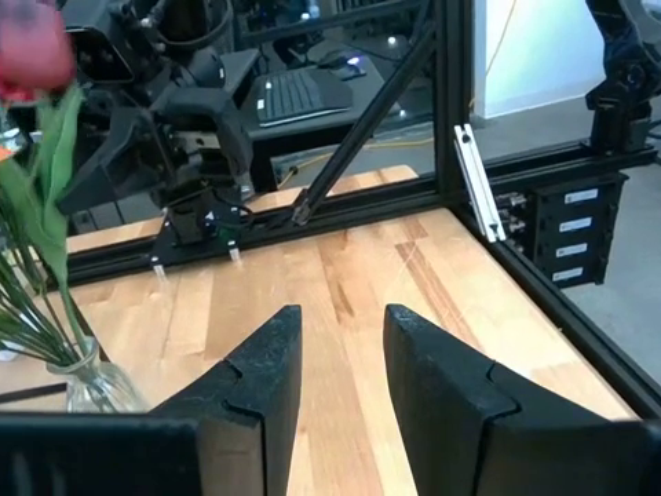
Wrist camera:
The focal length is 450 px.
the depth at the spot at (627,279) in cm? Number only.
172.0
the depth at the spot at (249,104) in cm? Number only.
102.0
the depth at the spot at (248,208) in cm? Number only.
68.6
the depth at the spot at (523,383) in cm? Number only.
7.0
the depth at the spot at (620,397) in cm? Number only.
35.5
